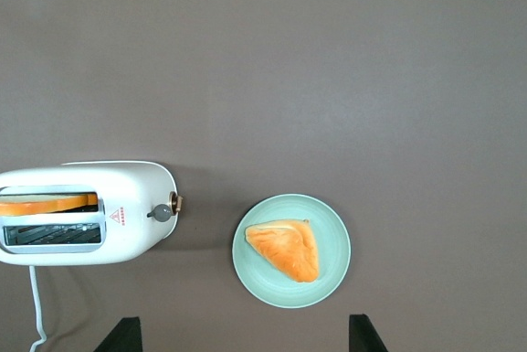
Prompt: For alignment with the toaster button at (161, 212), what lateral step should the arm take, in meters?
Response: Looks like 0.138 meters left.

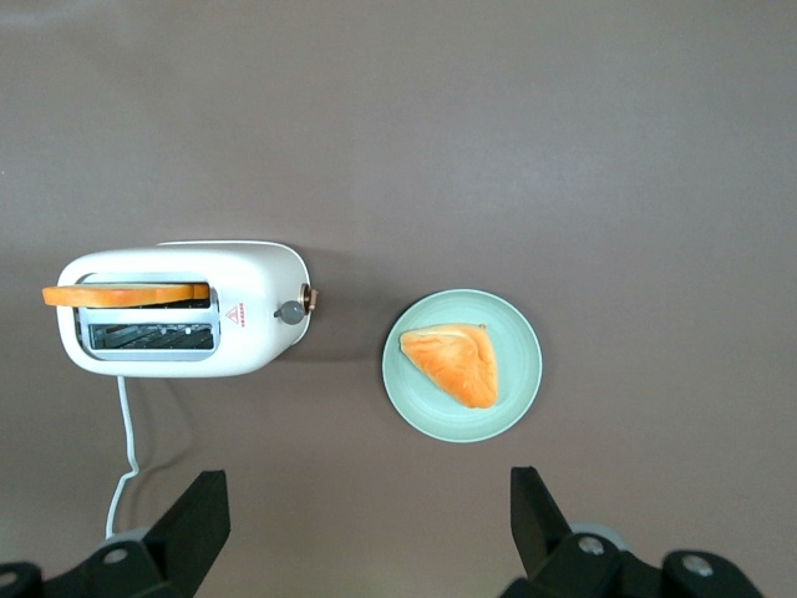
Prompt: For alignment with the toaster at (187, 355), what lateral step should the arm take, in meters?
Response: Looks like 0.210 meters left.

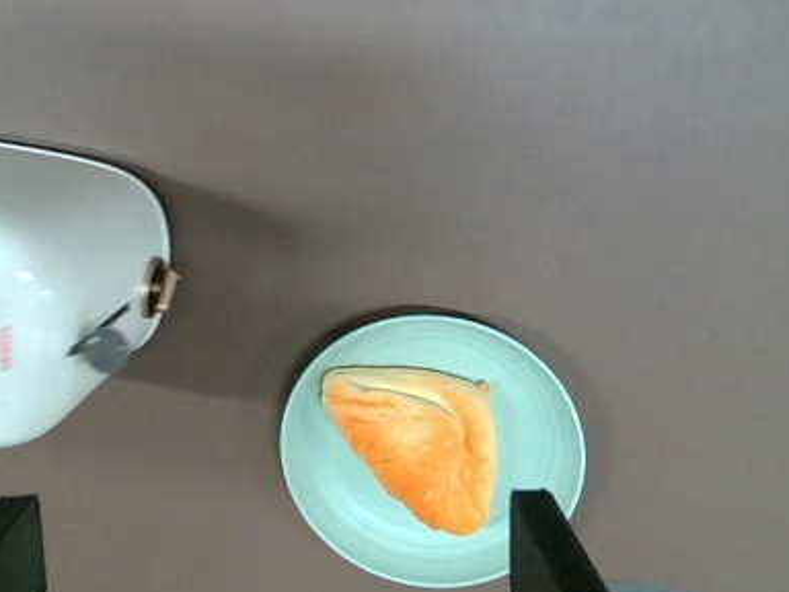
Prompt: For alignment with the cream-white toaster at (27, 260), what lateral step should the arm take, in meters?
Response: Looks like 0.141 meters left.

